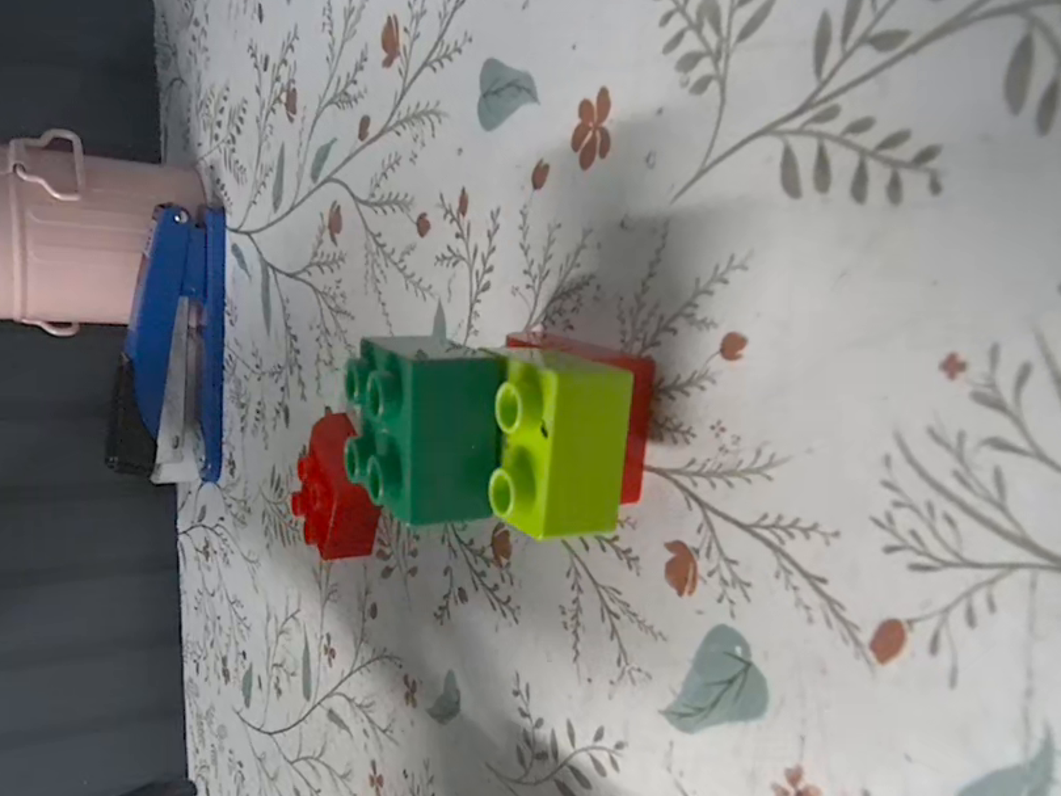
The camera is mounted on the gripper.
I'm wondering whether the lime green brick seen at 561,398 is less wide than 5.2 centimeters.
yep
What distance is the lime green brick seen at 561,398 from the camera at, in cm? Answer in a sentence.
The distance between the camera and the lime green brick seen at 561,398 comes out to 17 centimeters.
